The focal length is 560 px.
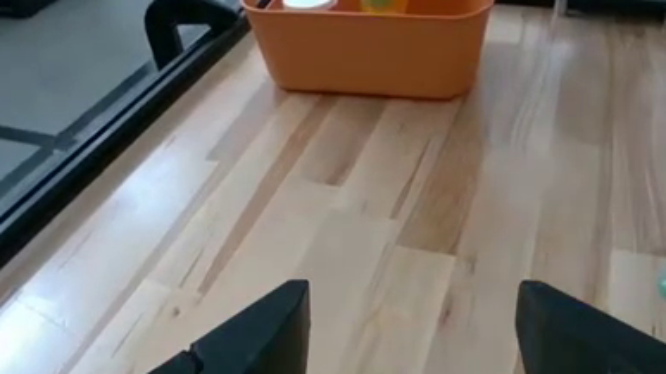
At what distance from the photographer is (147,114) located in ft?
1.58

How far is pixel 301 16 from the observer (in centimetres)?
43.6

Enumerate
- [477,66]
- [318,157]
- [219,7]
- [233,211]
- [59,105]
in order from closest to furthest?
[233,211] < [318,157] < [477,66] < [219,7] < [59,105]

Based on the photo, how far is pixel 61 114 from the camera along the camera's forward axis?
2.21m

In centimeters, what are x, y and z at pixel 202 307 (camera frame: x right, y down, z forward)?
(-7.4, 6.9, 32.2)

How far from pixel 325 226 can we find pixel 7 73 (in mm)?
2624

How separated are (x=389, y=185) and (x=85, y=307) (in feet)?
0.67

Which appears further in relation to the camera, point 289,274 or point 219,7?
point 219,7

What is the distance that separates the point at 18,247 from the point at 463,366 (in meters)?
0.30

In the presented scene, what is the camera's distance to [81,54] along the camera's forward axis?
8.526 ft

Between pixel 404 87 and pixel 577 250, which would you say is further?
pixel 404 87

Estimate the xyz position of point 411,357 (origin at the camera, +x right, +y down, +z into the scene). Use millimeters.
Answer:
(40, 87, 280)

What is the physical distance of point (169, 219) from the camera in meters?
0.38

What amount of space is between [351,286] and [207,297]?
0.273 ft

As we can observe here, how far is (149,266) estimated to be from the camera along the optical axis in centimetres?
35.1

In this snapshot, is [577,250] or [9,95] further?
[9,95]

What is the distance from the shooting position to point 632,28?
52.6 centimetres

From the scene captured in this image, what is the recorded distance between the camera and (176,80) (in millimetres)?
509

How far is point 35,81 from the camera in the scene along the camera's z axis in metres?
2.44

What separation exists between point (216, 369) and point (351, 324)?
0.779 ft

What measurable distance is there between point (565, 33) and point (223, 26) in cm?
33.5

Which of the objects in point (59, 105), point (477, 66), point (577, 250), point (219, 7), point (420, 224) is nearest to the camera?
point (577, 250)

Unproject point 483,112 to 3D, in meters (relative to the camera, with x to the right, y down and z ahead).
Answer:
(0.121, -0.059, 0.443)
